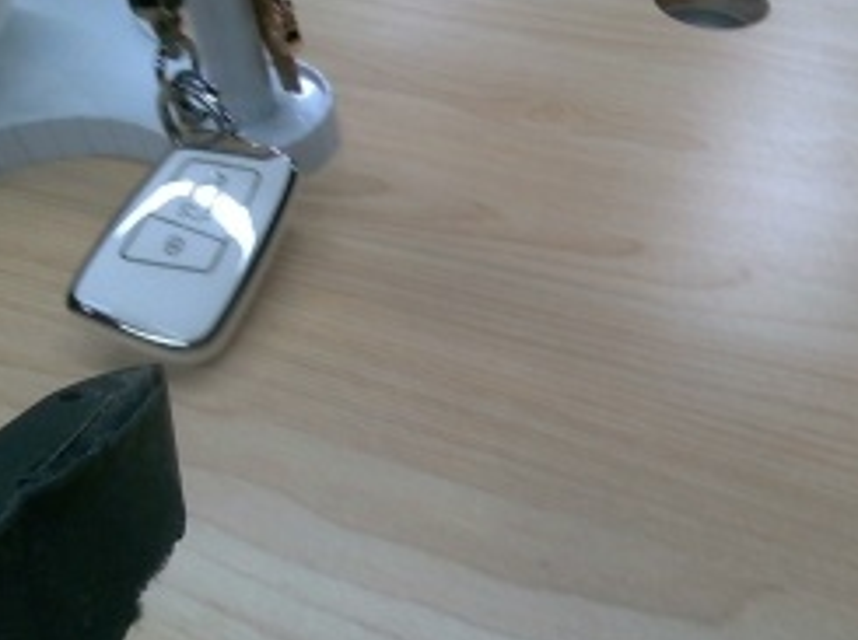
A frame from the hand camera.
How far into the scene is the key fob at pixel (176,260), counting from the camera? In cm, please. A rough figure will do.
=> 20 cm.
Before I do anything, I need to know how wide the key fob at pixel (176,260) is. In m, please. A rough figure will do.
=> 0.04 m.
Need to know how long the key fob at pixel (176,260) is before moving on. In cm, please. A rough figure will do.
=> 6 cm.
